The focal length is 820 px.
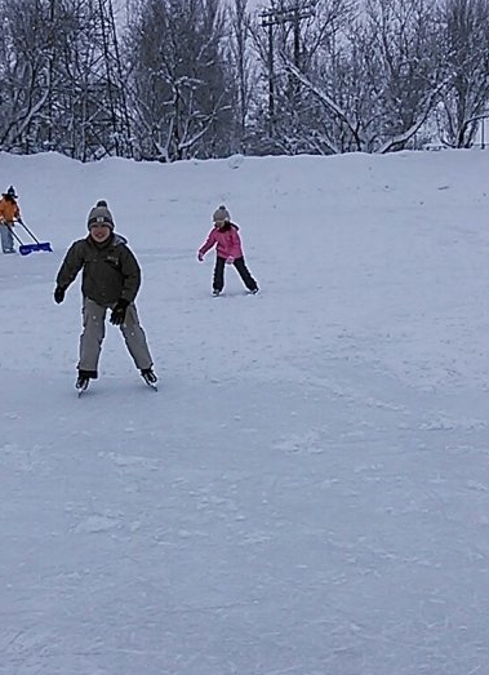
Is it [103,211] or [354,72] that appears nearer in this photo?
[103,211]

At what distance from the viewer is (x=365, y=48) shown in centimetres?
3354

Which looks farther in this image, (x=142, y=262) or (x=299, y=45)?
(x=299, y=45)

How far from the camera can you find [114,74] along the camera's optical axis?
30.8 meters

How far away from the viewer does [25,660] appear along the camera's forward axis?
2.91m

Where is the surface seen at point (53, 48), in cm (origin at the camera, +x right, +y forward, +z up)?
(-728, 3074, 1101)

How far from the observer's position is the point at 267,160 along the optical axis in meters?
26.5

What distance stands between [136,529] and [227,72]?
109ft

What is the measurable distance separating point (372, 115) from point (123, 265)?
28.9 metres

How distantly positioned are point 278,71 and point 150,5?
5861 millimetres

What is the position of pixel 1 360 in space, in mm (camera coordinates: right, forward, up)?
(-2329, 7839, -222)

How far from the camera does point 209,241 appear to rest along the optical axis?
36.2 ft

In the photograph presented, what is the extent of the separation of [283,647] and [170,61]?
32201mm

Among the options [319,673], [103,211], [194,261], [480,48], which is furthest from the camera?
[480,48]

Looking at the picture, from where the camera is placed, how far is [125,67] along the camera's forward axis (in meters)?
33.5

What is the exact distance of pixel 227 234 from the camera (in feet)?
36.8

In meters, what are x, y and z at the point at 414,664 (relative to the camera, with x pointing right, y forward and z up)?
(0.59, 2.91, -1.13)

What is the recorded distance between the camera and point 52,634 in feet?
10.1

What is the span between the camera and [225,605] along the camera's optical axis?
3287mm

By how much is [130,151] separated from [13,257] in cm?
1662

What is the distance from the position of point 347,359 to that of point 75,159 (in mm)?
25420

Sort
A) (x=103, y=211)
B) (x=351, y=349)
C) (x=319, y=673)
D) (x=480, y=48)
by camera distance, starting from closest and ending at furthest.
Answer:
1. (x=319, y=673)
2. (x=103, y=211)
3. (x=351, y=349)
4. (x=480, y=48)

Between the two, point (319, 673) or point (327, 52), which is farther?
point (327, 52)
